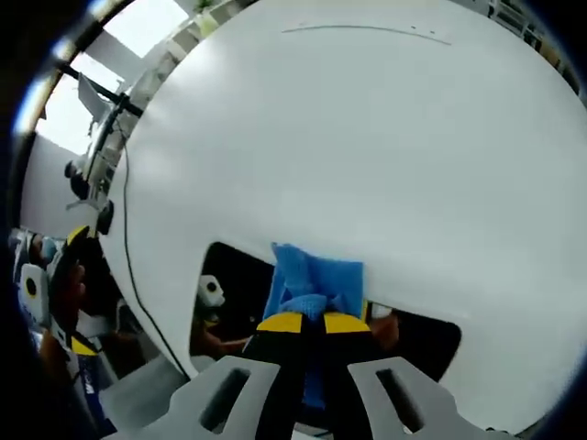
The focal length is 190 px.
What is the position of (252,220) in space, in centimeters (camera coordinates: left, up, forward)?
(4.3, 0.3, 16.3)

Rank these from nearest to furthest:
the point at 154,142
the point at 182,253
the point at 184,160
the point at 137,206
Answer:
the point at 182,253
the point at 184,160
the point at 137,206
the point at 154,142

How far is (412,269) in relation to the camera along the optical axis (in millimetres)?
119

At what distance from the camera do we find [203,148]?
20.4 centimetres

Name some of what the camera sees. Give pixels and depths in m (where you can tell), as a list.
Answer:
- mirror (228,293)
- blue cloth (313,280): 0.118 m

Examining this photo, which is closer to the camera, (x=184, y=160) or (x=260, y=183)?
(x=260, y=183)

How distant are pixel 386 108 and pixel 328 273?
0.509 feet

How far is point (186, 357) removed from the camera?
16.3 cm

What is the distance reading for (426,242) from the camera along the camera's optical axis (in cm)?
11.9

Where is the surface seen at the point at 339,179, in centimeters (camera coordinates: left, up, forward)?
(-2.9, 3.5, 14.7)

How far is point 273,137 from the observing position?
17.3cm

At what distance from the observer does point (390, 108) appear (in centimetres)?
14.4

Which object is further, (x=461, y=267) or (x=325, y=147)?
(x=325, y=147)

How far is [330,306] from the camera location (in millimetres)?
106

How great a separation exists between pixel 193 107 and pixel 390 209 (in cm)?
32.8

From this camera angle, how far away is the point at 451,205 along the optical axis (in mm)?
117

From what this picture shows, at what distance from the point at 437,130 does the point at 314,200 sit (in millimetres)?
132

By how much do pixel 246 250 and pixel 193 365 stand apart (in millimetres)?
169
